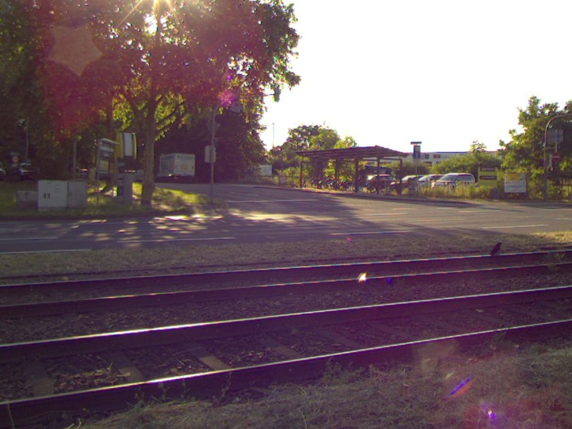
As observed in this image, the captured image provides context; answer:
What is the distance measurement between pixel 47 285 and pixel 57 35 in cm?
2322

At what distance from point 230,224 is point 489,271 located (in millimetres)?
10833

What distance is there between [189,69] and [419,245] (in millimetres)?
25453

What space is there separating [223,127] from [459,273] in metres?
65.8

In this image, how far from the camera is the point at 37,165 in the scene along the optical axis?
47.4 metres

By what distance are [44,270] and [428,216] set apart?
55.5 feet

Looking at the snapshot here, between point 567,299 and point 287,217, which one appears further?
point 287,217

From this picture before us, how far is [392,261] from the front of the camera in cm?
1165

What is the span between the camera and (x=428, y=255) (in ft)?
39.6

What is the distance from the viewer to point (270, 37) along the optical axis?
35729 millimetres

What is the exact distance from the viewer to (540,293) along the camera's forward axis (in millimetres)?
8604

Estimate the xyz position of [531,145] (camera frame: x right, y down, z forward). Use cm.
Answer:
(1821, -490, 4717)

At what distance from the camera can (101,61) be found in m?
29.4

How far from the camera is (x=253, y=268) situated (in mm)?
10294

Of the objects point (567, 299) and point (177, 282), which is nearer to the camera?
point (567, 299)

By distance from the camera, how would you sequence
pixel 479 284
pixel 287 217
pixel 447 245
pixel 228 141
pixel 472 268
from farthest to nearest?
pixel 228 141, pixel 287 217, pixel 447 245, pixel 472 268, pixel 479 284

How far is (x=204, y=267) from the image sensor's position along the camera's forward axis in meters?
10.4

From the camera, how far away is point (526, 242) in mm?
14333

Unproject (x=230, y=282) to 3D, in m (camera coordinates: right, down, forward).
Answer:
(-0.81, 0.95, 9.53)

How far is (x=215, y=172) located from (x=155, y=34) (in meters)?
36.3

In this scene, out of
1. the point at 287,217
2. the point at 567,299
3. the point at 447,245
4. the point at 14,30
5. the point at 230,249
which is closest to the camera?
the point at 567,299

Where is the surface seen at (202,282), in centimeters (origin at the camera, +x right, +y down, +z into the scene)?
(-121, 94, 945)
